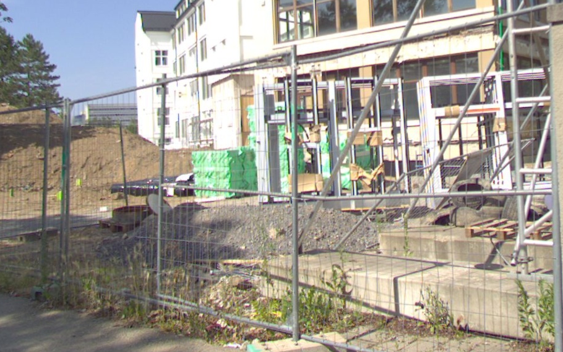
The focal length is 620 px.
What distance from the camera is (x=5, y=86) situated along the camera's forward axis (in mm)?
79951

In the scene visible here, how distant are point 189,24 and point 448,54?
177 feet

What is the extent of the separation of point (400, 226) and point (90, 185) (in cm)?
1549

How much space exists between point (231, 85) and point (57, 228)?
31648 mm

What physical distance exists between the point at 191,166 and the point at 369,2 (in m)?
12.1

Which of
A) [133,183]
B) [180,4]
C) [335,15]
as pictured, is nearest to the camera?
[133,183]

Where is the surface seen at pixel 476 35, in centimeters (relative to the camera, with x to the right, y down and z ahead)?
(781, -546, 2396)

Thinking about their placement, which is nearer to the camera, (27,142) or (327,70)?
(27,142)

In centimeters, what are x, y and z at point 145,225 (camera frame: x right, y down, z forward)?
(-216, 75, 1011)

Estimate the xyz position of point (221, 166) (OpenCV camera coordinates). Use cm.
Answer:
(-165, -29, 1737)

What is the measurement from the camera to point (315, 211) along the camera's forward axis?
29.8 feet

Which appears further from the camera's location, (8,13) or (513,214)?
(8,13)

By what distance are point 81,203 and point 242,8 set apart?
28030 mm

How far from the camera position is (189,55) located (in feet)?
248

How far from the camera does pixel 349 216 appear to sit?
436 inches

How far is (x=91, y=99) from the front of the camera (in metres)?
6.15

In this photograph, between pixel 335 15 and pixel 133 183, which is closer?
pixel 133 183

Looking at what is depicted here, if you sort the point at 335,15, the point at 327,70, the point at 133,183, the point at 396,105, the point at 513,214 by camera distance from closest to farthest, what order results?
1. the point at 513,214
2. the point at 396,105
3. the point at 133,183
4. the point at 327,70
5. the point at 335,15

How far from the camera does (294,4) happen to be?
99.9 feet

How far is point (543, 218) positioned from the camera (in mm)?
7023

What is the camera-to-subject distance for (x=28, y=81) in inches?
3174

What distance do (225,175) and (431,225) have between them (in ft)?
28.8

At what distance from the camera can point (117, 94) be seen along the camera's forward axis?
19.0 feet
